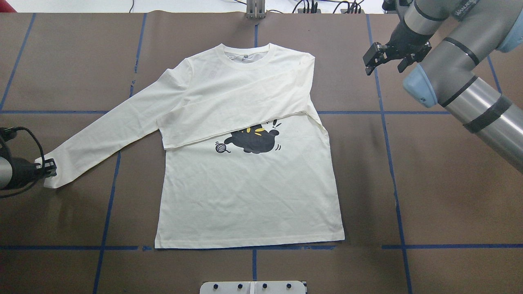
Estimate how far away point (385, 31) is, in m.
1.021
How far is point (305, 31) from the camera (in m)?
1.020
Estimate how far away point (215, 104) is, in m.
0.898
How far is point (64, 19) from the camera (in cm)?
102.1
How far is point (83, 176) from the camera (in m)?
0.821
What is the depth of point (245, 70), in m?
0.943
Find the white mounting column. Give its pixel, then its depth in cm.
(277, 287), 71.1 cm
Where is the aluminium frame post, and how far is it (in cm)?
(255, 9), 99.1 cm
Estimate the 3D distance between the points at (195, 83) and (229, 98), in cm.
12.8
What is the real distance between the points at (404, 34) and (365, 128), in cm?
33.1
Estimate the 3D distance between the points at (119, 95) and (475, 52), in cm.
92.6
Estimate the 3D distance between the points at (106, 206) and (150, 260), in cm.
19.9
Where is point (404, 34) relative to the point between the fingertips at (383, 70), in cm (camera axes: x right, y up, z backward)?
-2.0, 3.5, 15.5
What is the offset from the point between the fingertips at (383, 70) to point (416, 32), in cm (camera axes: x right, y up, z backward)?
-0.4, 3.4, 17.3
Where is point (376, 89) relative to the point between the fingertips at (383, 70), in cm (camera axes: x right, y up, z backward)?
4.9, -1.6, -16.9
